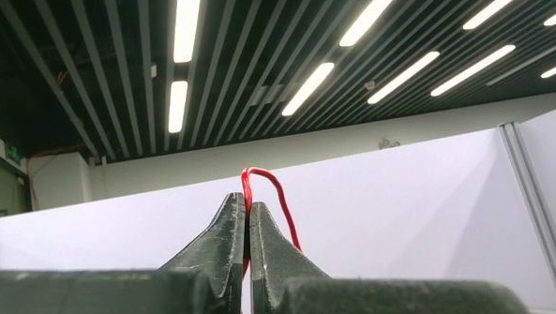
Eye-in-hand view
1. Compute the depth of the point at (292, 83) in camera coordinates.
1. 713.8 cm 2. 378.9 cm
2
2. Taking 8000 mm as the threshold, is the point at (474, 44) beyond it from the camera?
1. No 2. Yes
1
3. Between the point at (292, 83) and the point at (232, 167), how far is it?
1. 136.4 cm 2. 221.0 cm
1
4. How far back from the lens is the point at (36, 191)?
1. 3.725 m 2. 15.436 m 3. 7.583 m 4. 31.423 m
1
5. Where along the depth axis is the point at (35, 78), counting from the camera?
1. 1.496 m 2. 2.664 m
2
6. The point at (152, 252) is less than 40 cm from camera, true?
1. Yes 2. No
2
